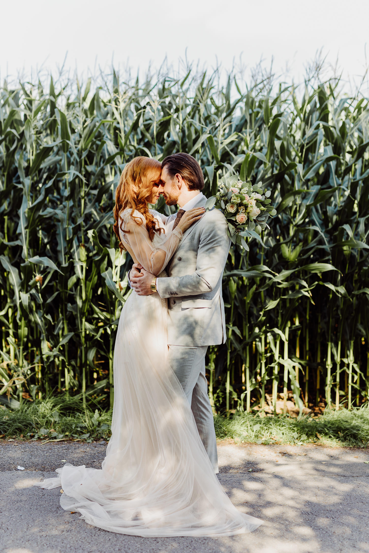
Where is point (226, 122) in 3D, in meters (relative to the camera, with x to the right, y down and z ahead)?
(0.36, -1.33, 3.71)

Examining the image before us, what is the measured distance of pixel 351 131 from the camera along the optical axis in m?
3.69

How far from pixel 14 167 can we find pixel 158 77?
1.60 metres

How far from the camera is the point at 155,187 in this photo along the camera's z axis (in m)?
2.49

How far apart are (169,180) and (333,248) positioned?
189 centimetres

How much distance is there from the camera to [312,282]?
3.93 metres

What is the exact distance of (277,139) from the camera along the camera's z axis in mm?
3723

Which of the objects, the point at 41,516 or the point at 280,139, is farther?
the point at 280,139

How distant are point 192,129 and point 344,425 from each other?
9.18ft

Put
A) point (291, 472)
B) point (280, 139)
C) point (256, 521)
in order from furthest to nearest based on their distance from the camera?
point (280, 139) > point (291, 472) > point (256, 521)

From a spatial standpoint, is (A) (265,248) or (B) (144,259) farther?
(A) (265,248)

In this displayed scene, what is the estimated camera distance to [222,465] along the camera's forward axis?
3.09 m

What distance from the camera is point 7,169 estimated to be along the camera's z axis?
374 cm

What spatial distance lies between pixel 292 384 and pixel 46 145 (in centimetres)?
290

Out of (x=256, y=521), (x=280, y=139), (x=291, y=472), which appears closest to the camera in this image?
(x=256, y=521)

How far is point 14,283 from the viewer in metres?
3.71

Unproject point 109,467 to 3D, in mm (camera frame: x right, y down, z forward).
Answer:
(-428, 1093, 2461)

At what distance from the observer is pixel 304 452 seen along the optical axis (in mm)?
3289

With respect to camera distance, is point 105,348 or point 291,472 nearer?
point 291,472

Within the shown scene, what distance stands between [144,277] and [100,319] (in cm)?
160

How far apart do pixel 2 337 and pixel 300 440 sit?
9.20ft

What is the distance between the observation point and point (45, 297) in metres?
3.91

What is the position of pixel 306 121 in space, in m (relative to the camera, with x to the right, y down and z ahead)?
(1.07, -1.37, 3.79)
